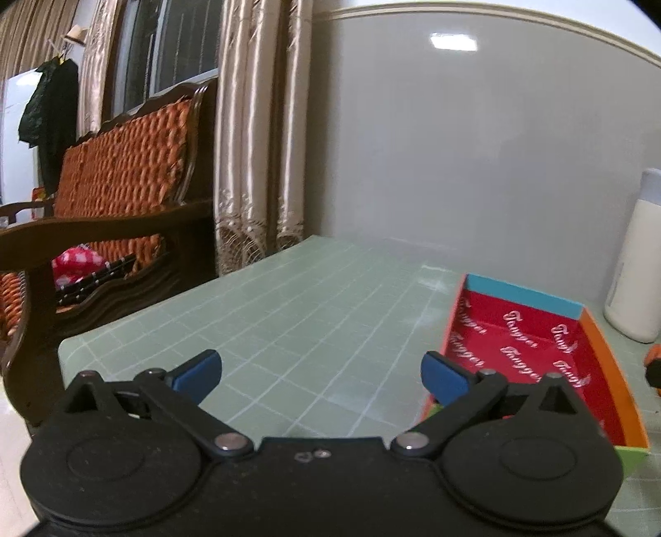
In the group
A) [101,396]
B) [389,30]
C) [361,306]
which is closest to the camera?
[101,396]

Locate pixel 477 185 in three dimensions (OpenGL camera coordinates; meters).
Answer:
(0.288, 0.177, -0.506)

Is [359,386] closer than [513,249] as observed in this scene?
Yes

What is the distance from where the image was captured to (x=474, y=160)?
495 mm

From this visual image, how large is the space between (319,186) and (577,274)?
1.920 ft

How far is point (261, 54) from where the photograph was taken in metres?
0.488

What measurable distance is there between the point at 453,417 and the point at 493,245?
1.797 feet

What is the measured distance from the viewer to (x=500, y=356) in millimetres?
277

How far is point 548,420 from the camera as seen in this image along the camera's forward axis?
2.24 inches

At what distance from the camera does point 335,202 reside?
674mm

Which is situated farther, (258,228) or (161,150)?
(161,150)

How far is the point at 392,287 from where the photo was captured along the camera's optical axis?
43.3 centimetres

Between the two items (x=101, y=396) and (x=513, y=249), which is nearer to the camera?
(x=101, y=396)

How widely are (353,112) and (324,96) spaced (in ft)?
0.277

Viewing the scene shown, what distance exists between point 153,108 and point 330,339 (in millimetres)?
939

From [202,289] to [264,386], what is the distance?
202 mm

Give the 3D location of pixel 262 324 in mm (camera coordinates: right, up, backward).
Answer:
(-65, -47, -324)

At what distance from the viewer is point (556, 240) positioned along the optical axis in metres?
0.450

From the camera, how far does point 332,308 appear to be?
366 millimetres

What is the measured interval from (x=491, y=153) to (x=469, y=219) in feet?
0.448

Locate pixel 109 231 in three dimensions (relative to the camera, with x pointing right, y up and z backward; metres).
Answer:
(-0.403, 0.092, -0.473)

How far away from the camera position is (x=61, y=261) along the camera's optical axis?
0.598m

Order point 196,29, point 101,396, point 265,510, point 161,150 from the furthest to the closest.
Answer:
point 196,29
point 161,150
point 101,396
point 265,510
